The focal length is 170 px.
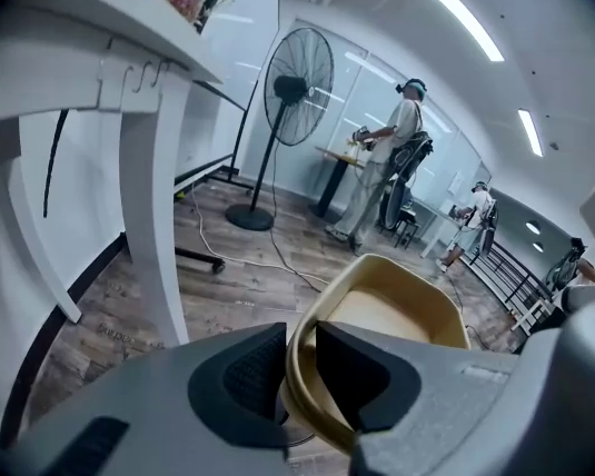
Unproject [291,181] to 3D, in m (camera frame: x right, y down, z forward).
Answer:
(-0.088, -0.859, 2.499)

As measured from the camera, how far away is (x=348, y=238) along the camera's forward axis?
1.64m

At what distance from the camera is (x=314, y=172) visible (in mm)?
2453

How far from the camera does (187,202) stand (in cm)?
125.3

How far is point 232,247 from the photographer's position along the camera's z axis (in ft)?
3.39

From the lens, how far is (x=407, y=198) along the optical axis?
224.6 centimetres

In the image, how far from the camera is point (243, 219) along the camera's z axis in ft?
4.21

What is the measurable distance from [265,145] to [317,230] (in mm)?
1476

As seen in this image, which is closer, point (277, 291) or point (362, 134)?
point (277, 291)

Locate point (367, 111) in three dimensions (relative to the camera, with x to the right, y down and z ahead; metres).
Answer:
(1.005, -1.847, 2.002)

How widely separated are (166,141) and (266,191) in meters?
2.05

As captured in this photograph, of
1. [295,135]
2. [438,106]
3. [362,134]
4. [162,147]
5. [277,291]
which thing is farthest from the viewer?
[438,106]

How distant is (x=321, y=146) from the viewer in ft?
7.38

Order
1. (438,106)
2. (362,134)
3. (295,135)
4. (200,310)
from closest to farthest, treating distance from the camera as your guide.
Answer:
(200,310) → (295,135) → (362,134) → (438,106)

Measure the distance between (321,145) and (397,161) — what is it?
1.38 m

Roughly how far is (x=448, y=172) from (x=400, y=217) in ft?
6.31

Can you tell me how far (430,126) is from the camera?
2.10 metres

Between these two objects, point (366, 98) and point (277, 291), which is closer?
point (277, 291)

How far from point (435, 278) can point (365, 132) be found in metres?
2.00

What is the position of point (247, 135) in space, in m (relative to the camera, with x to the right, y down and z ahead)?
(-0.694, -1.412, 2.065)

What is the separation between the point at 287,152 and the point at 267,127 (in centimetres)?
45.0

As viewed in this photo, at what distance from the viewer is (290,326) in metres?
0.72

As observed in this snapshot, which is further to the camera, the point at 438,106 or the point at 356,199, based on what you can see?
the point at 438,106
